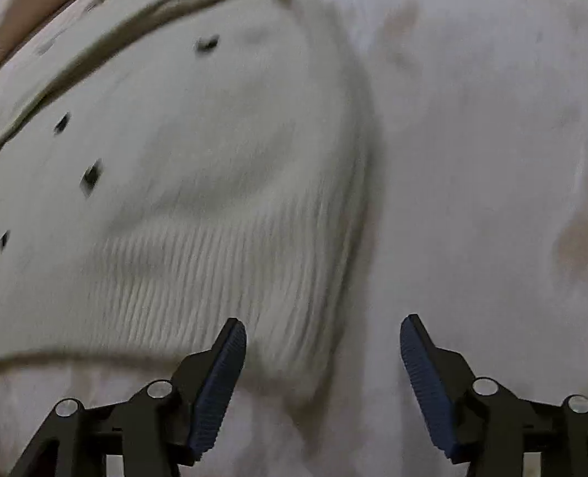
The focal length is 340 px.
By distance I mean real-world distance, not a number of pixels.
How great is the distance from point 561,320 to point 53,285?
27.4cm

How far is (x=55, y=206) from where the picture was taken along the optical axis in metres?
0.213

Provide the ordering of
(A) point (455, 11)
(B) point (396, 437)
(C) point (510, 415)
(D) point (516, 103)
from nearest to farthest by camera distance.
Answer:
(C) point (510, 415) < (B) point (396, 437) < (D) point (516, 103) < (A) point (455, 11)

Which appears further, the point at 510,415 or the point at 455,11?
the point at 455,11

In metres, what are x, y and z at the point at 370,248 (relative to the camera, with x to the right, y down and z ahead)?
(0.031, 0.004, 0.138)

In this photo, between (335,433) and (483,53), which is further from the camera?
(483,53)

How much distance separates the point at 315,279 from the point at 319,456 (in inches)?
2.83

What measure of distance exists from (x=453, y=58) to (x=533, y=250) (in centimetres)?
12.0

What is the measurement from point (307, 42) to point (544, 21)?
0.176 m

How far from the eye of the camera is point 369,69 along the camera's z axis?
176 millimetres

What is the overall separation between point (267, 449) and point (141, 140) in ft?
0.622

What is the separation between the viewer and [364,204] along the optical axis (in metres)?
0.145

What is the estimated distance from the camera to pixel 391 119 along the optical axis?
15.8 centimetres

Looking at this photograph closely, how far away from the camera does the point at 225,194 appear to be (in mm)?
158

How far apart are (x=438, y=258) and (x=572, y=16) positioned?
0.239m

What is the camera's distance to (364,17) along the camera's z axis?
0.195 meters

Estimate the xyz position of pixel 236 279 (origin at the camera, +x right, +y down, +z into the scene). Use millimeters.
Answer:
(-23, 17, 138)

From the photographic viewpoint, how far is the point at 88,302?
0.528 ft

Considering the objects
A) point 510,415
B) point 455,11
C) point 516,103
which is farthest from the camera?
point 455,11

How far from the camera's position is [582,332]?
0.332 ft

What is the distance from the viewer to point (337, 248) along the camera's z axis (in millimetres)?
136

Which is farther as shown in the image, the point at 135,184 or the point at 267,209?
the point at 135,184

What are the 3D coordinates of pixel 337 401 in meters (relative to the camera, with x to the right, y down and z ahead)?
(0.016, 0.063, 0.121)
